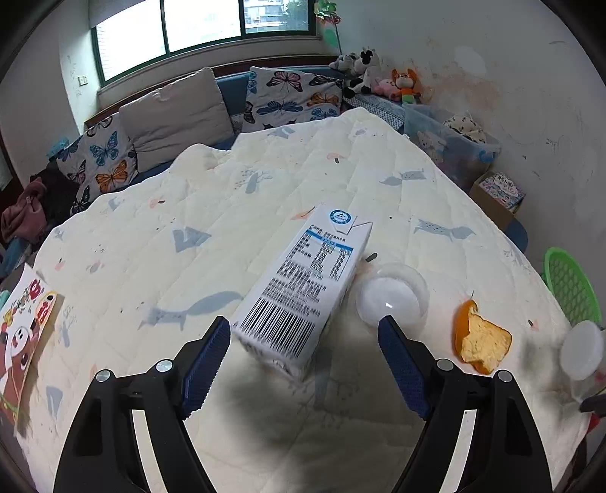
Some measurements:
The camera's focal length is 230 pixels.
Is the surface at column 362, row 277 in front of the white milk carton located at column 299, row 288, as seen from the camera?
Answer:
no
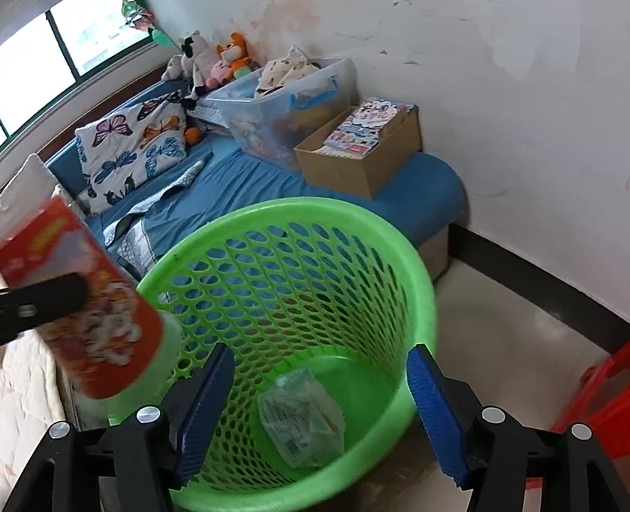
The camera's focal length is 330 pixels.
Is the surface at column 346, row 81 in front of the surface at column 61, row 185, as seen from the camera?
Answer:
yes
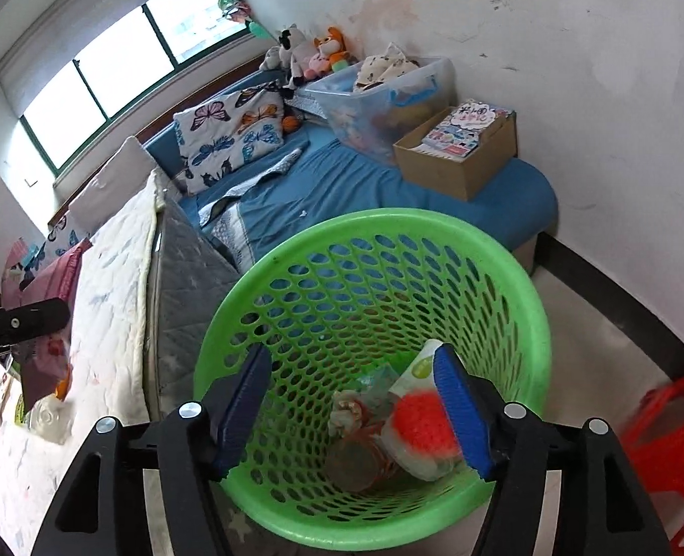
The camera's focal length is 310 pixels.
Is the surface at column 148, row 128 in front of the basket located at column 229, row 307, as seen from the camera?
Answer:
no
